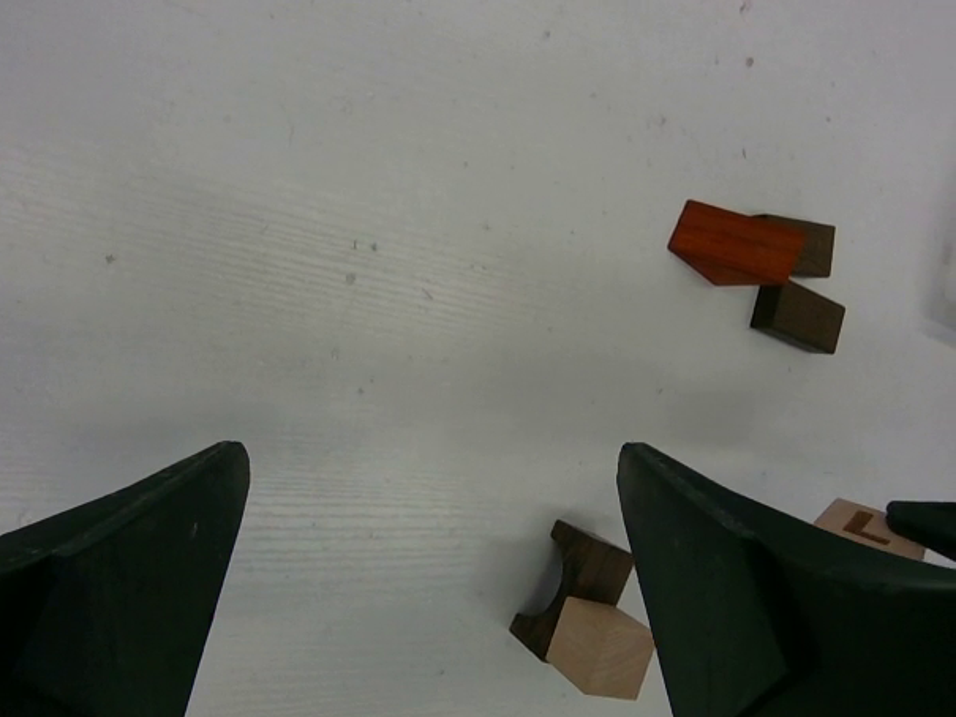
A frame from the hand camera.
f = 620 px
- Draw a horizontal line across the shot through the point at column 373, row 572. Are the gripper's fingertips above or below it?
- above
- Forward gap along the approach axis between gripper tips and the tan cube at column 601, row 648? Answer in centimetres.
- about 0.6 cm
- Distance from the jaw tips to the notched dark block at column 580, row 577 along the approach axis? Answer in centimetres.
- about 4.2 cm
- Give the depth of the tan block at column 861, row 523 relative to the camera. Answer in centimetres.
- about 23.2 cm
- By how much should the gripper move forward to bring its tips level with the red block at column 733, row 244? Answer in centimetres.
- about 17.5 cm
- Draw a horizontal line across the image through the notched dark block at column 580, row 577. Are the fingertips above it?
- yes
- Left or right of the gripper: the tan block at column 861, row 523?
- right
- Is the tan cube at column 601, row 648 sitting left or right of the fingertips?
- right
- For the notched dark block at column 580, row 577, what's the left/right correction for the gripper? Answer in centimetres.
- right 6.4 cm
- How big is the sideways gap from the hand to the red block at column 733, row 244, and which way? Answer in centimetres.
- right 14.6 cm
